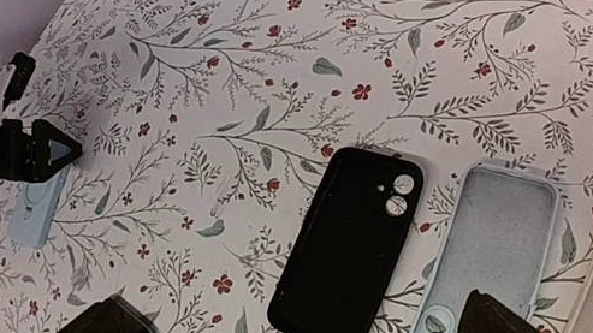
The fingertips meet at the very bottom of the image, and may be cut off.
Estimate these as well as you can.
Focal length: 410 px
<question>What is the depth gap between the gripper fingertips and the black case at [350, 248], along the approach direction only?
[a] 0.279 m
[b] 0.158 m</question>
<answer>b</answer>
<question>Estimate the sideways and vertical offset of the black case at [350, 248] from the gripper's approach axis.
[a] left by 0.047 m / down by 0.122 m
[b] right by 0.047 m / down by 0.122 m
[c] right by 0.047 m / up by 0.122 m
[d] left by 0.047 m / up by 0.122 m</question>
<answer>b</answer>
